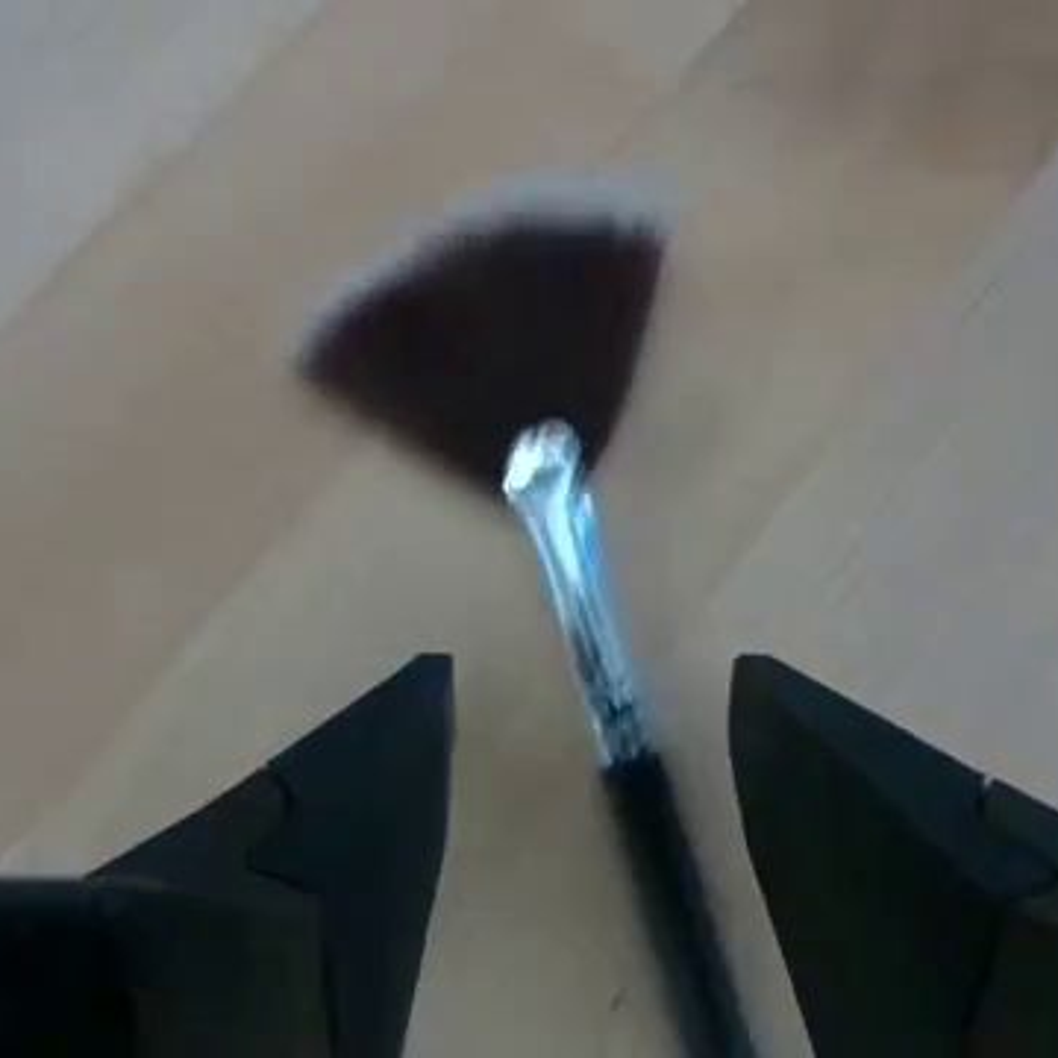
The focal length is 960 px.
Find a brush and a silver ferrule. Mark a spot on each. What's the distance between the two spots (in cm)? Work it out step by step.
Brush: at (474, 342), depth ≈ 11.7 cm
Silver ferrule: at (545, 486), depth ≈ 11.4 cm
Gap in the image plane ≈ 2.0 cm
Depth gap = 11.7 − 11.4 = 0.3 cm
Total distance = √(gap in the image plane² + depth gap²) = √(2.0² + 0.3²) = 2.0 cm
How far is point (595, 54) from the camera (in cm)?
12.5
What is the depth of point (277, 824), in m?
0.067
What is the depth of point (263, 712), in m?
0.109
